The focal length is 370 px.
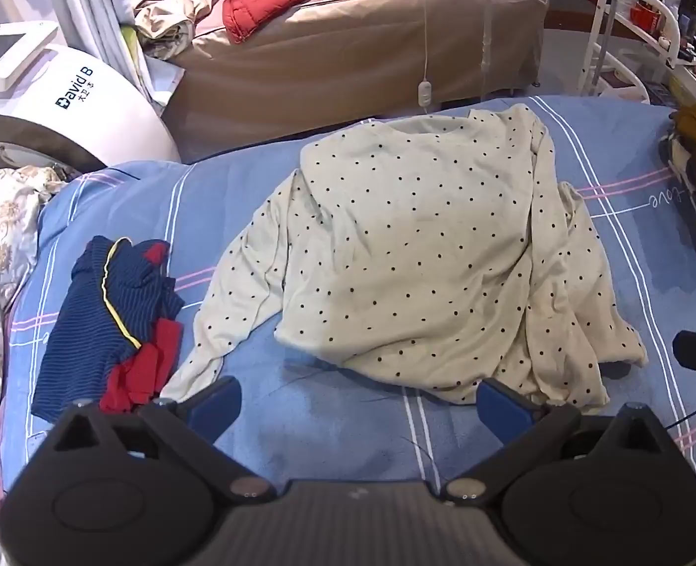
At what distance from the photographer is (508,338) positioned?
0.357m

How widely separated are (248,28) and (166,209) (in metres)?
0.709

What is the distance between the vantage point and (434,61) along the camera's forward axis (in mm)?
1020

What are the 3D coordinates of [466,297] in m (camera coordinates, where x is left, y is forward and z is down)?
(-0.129, 0.389, 0.016)

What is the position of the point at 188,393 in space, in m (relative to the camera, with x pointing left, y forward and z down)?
(0.188, 0.390, 0.128)

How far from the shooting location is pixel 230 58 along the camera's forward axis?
0.945 meters

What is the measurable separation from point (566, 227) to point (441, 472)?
300 mm

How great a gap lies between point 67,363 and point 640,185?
836mm

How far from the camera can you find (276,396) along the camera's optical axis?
0.387m

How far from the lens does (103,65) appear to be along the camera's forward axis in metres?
0.729

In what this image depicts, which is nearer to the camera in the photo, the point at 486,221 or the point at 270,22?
the point at 486,221

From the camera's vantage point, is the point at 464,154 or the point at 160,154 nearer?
the point at 464,154

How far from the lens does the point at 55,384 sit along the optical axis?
357mm

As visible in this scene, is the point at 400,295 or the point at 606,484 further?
the point at 400,295

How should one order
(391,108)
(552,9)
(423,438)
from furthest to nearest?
1. (552,9)
2. (391,108)
3. (423,438)

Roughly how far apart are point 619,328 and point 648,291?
10.9 centimetres

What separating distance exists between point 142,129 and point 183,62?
268 millimetres

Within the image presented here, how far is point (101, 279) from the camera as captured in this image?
16.82 inches

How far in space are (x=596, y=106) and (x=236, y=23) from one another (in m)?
0.965

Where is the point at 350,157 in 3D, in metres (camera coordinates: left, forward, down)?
(-0.003, 0.495, -0.174)

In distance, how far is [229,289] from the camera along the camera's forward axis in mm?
439

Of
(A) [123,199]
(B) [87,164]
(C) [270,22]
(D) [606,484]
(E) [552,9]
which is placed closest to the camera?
(D) [606,484]

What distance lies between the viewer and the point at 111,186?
0.604 metres
